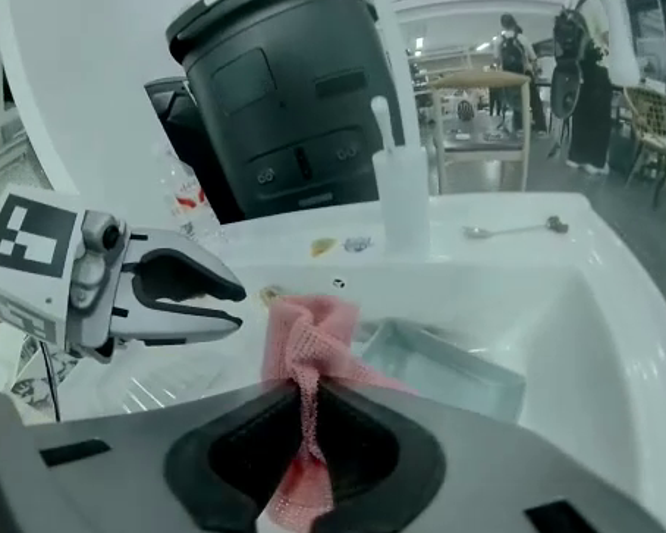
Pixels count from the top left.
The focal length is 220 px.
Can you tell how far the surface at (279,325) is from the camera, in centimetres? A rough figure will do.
11 cm
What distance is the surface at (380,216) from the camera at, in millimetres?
331 mm
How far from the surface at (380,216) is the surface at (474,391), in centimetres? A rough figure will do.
28 cm
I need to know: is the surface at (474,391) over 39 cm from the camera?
nope
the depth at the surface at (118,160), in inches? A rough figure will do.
13 in
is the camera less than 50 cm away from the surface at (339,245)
yep
